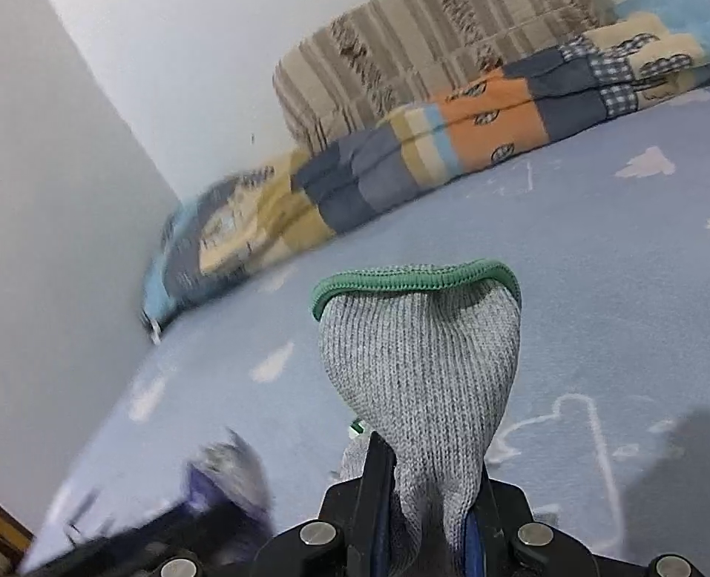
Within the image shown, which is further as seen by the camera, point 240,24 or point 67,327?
point 240,24

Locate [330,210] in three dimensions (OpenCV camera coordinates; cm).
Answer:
(-5.2, -16.0, 92.5)

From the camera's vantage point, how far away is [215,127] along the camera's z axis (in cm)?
128.4

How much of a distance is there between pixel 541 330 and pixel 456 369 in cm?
32.0

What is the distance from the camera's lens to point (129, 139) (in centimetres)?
132.3

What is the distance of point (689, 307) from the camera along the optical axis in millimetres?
295

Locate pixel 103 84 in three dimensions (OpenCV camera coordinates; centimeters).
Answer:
(-86.5, -69.3, 125.7)

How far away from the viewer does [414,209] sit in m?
0.822

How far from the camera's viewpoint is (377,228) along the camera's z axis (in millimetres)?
852

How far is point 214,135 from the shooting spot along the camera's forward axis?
51.25 inches

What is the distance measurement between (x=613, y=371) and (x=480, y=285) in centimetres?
25.7

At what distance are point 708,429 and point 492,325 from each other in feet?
0.753

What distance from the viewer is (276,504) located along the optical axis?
0.391 metres

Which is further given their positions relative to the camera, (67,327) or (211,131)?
(211,131)

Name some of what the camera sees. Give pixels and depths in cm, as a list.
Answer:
- green cuff (415, 280): 10.6 cm
- striped cushion (434, 29): 89.9 cm
- folded patchwork quilt (464, 140): 77.8 cm

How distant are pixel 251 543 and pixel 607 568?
148mm

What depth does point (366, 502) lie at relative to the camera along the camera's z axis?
3.30 inches

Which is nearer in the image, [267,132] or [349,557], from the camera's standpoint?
[349,557]
